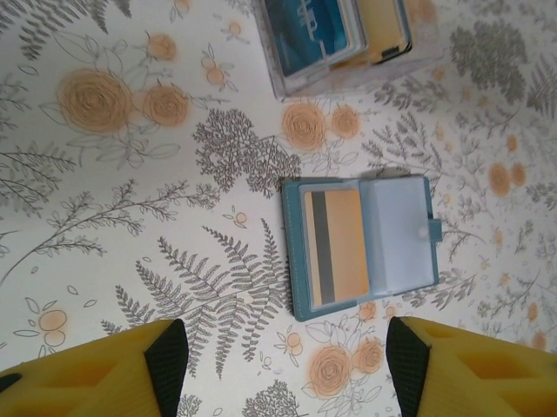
true width of the card holder @ column 362, row 236: 101 millimeters
distance camera to the card holder @ column 362, row 236: 278 millimeters
